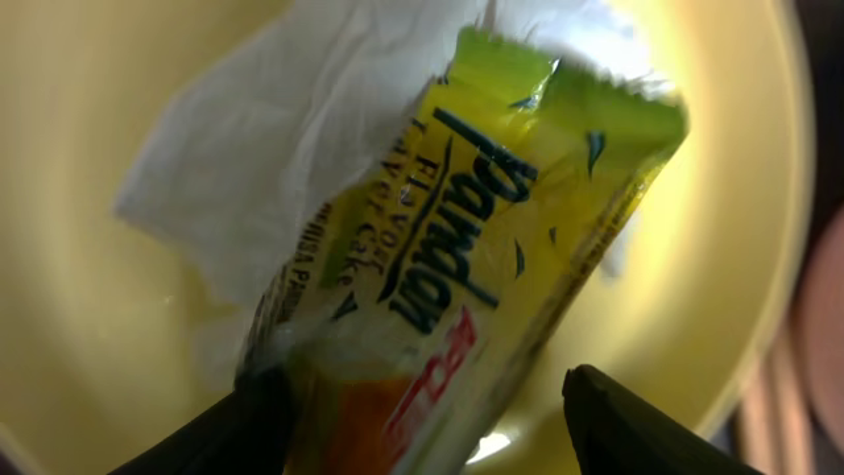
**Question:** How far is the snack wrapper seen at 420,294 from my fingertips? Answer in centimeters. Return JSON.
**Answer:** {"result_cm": 3.0}

